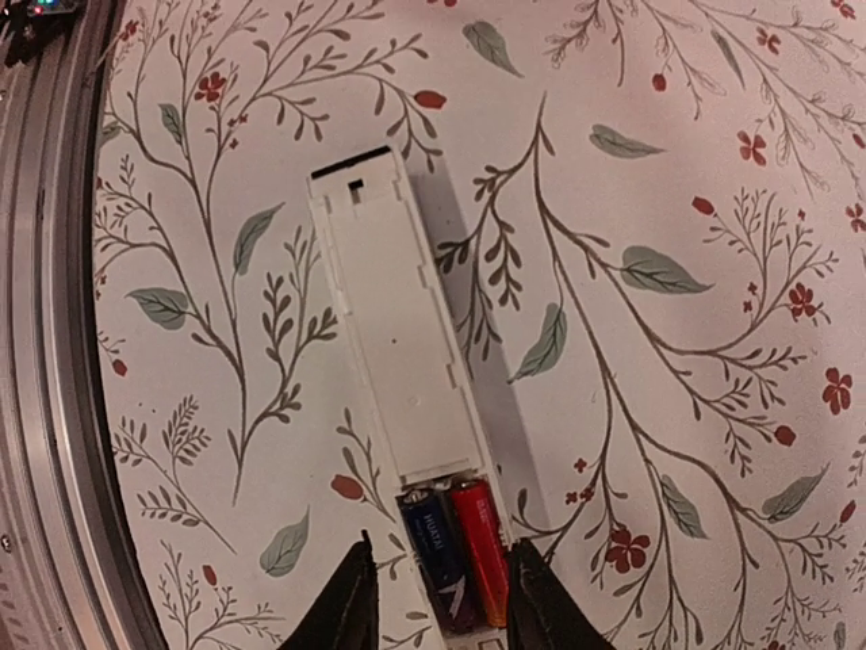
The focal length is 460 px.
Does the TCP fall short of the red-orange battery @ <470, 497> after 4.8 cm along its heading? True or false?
false
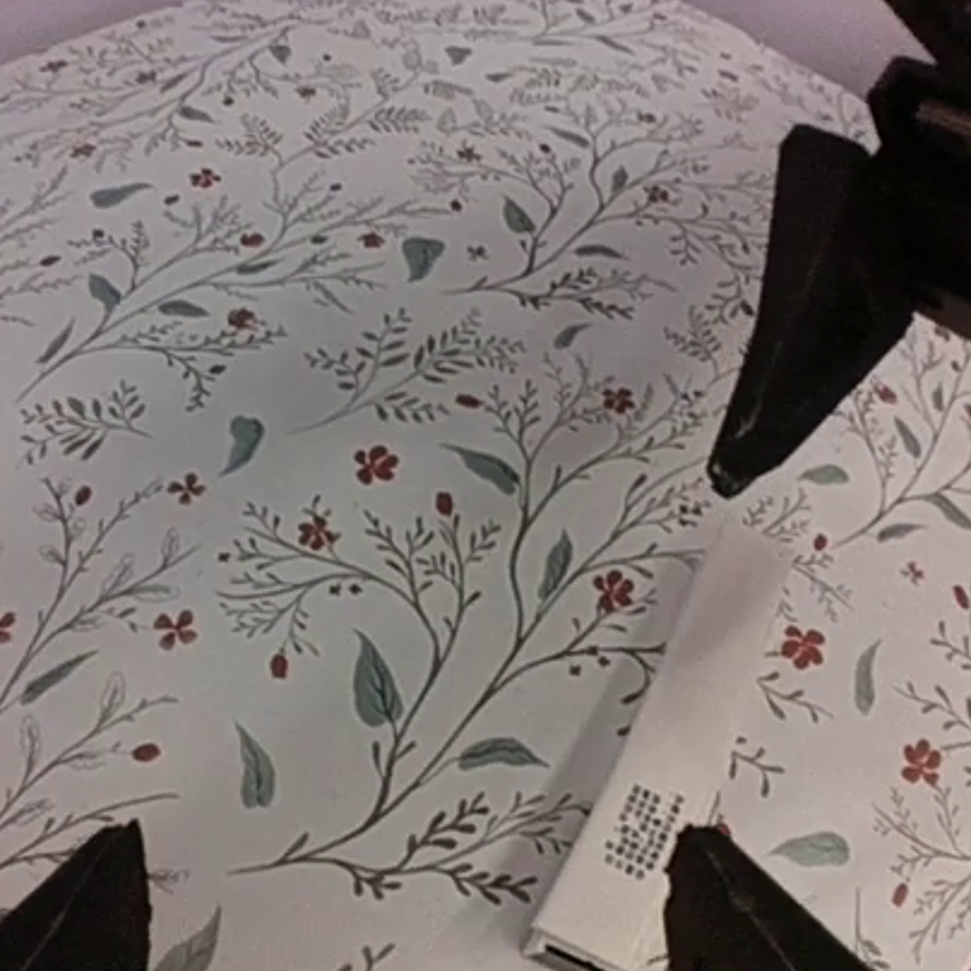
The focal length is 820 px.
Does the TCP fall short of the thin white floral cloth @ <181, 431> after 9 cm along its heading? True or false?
true
